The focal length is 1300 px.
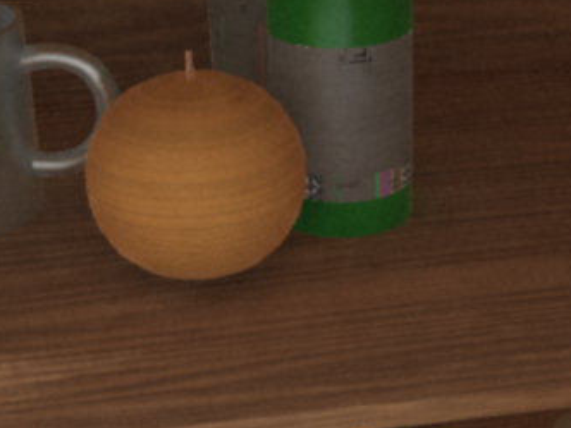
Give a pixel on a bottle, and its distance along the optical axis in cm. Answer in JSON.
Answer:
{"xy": [346, 95], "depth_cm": 47.7}

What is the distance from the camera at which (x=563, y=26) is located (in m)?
0.680

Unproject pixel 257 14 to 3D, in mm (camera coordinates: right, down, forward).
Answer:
(-12, -85, 555)

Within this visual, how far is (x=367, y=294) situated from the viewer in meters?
0.458

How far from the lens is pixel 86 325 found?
17.56 inches

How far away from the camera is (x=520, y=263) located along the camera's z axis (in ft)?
1.559

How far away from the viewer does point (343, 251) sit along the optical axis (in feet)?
1.607

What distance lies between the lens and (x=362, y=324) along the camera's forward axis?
439 mm

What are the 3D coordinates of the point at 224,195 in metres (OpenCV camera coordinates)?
(-0.020, -0.006, 0.433)

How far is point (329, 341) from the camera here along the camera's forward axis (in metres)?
0.430

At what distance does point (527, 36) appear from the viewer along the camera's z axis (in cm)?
68.0
